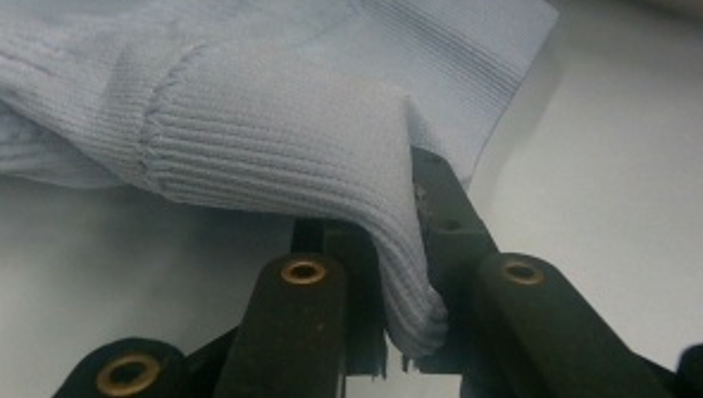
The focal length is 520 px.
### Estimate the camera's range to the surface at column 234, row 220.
15.1 cm

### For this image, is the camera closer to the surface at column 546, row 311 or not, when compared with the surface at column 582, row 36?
yes

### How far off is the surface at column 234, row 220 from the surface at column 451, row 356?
8.7 cm

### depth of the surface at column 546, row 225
16.7 cm

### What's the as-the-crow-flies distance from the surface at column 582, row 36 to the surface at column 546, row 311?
17.6 cm

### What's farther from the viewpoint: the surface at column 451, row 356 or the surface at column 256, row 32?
the surface at column 256, row 32

